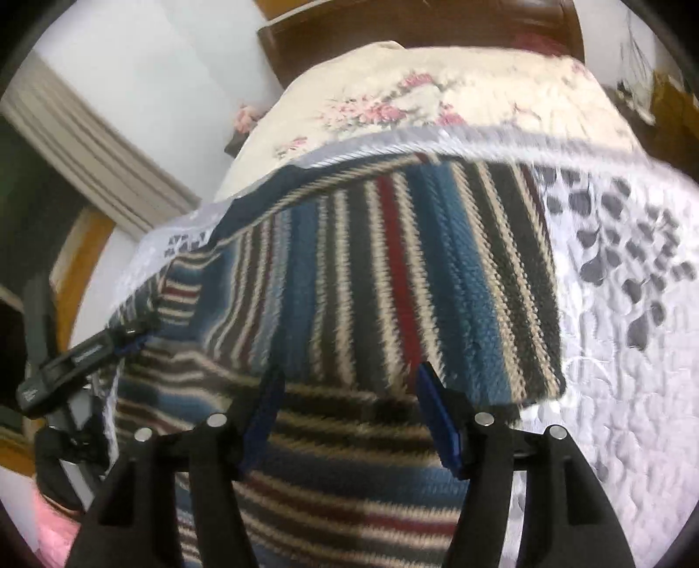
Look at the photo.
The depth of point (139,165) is 89.4 cm.
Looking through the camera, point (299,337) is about 17.2 cm away.
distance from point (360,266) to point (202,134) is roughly 185.7 cm
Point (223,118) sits 146.5 cm from the camera.
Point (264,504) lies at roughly 13.9 cm from the camera.
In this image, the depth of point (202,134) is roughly 134.5 cm.
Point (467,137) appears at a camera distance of 19.4 cm.
